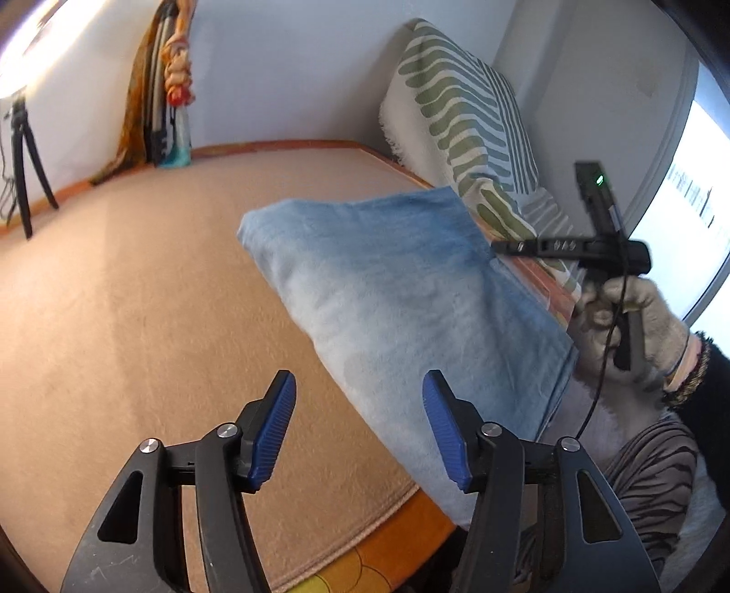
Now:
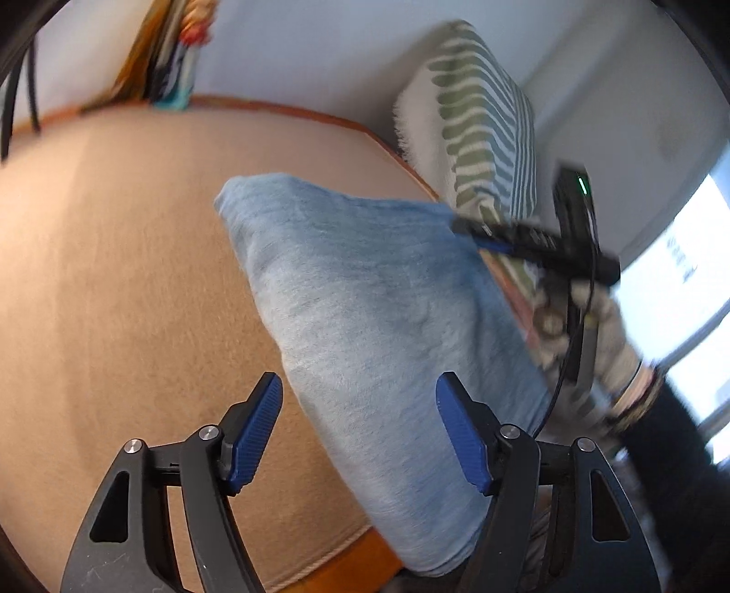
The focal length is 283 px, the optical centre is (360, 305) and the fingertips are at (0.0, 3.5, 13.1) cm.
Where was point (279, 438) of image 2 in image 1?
[323, 416]
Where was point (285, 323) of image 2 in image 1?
[311, 316]
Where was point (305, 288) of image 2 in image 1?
[322, 285]
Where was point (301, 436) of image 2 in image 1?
[341, 410]
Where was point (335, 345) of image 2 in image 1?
[354, 324]
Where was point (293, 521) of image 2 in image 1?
[343, 489]
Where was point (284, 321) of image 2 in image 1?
[310, 315]
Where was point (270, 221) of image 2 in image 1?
[285, 240]
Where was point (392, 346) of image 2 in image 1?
[404, 318]
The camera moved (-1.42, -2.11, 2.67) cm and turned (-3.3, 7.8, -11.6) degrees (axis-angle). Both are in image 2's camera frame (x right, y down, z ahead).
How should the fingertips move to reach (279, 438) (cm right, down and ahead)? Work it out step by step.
Same point in image 1: (323, 416)
Lens distortion: too large to triangulate
Depth by eye ≈ 14.3 cm
Right of the camera ≈ -4.6 cm
Down from the camera ≈ 7.5 cm
From the fingertips = (right, down, depth) - fingertips = (-4.6, 7.5, 14.3) - (0.0, 3.5, 13.1) = (-4.6, 4.0, 1.2) cm
Would the fingertips close on that exact spot? no
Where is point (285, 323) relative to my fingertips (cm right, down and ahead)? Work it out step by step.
Same point in image 1: (311, 316)
Lens distortion: small
With the camera's turn undone = (311, 316) rotated by (3.3, -7.8, 11.6) degrees = (271, 285)
Disparity in y = 285 - 323 = -38 px
Pixels from centre = 285 - 305 = -20 px
Depth = (focal length × move down - pixels from centre × move ahead) / disparity = (283 × (-2.11) - (-20) × 2.67) / (-38) = (-597.13 - (-53.4)) / (-38) = -543.73 / (-38) = 14.3 cm
Right of the camera = (x - centre x) × depth / focal length = (285 - 360) × 14.3 / 283 = -3.8 cm
Down from the camera = (y - centre y) × depth / focal length = (323 - 305) × 14.3 / 283 = 0.9 cm
From the fingertips = (right, down, depth) - fingertips = (-3.8, 0.9, 14.3) - (0.0, 3.5, 13.1) = (-3.8, -2.6, 1.2) cm
Would the fingertips close on that exact spot? no
